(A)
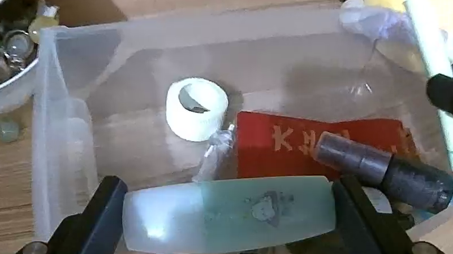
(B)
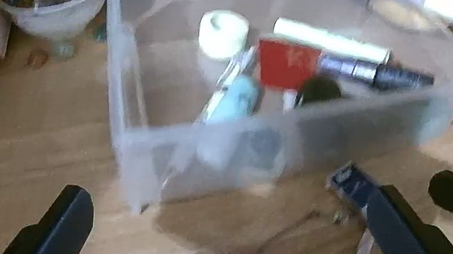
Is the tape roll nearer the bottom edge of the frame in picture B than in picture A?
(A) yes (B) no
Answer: (B) no
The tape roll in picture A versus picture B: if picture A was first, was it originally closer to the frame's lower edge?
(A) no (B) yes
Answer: (B) yes
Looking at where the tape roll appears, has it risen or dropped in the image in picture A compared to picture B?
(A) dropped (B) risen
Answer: (A) dropped
